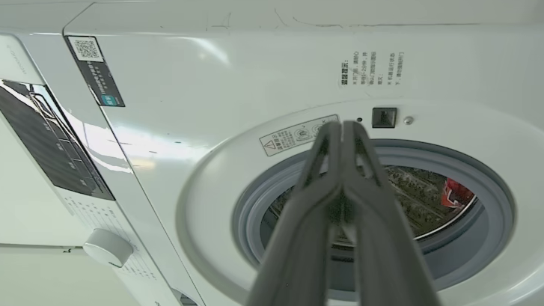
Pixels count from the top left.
Straight-line distance, pixel column 260, row 133 to pixel column 375, row 1, in cm? Roughly is fine. Digits only.
16

Straight-line distance, pixel column 217, row 117 to pixel column 49, row 157, in cm? Roughly is fine. Digits only.
20

Straight-line distance, pixel column 152, row 264 to pixel column 471, row 197, in cm? Roughly is fine. Digits only.
46

the depth at pixel column 49, row 157, in cm? Roughly is fine. Digits only.
42

Find the distance between pixel column 471, row 197 and the camera. (in cm) Roughly is fine. Digits only.
53

Find the distance between pixel column 101, row 276 and the camera. (in cm) Roughly is fine. Digits only.
144

